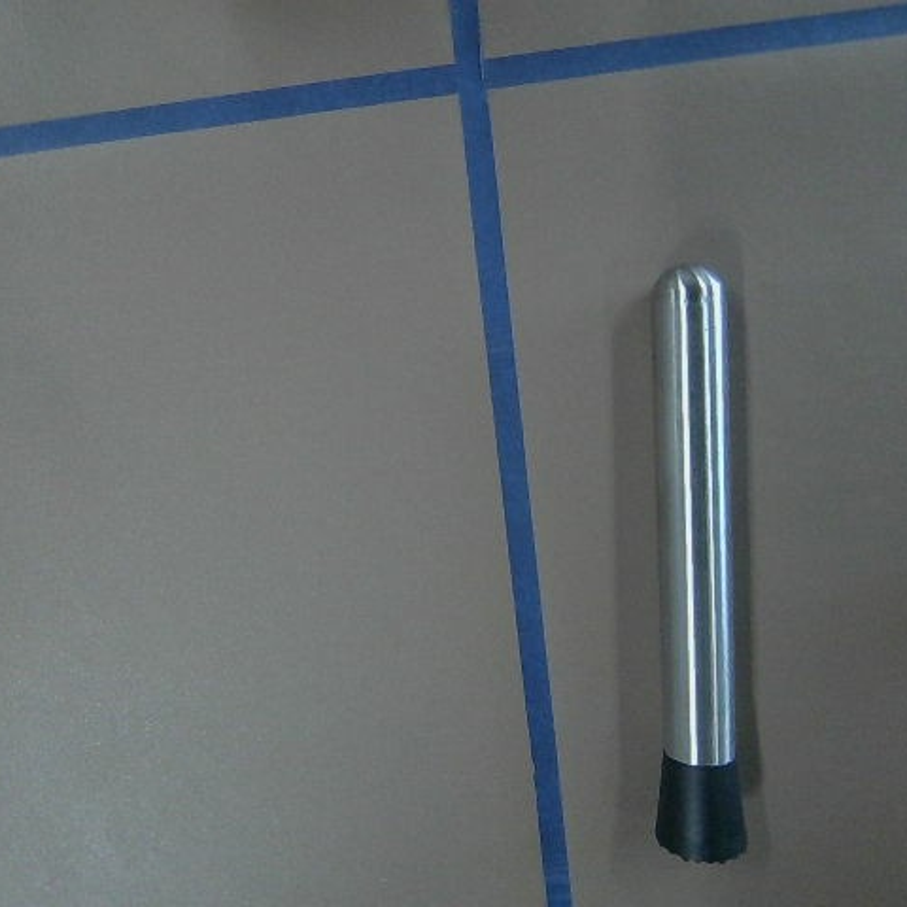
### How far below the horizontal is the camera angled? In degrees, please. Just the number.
82

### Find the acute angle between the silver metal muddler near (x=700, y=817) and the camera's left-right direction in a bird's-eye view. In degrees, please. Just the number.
88

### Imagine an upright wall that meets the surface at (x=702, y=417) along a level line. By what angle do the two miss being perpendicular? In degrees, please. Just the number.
3

